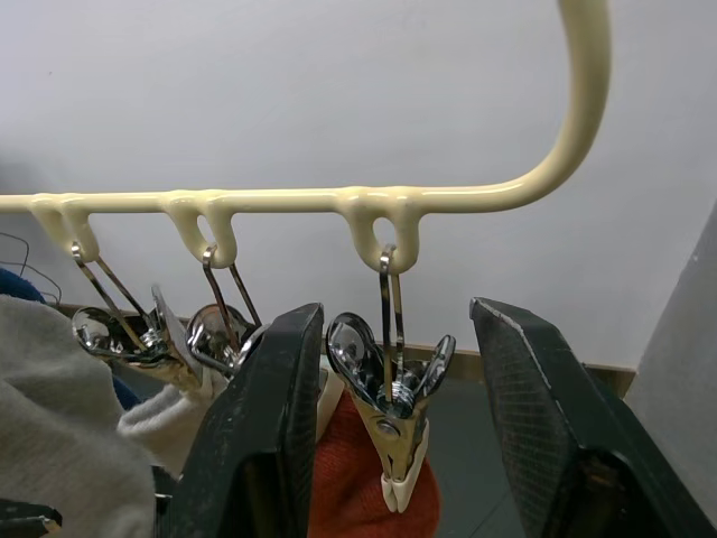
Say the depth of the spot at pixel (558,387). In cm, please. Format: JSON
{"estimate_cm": 6.6}
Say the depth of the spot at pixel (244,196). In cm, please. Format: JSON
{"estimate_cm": 13.1}
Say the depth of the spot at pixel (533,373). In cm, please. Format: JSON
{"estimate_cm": 7.1}
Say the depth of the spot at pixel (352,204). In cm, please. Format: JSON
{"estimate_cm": 11.5}
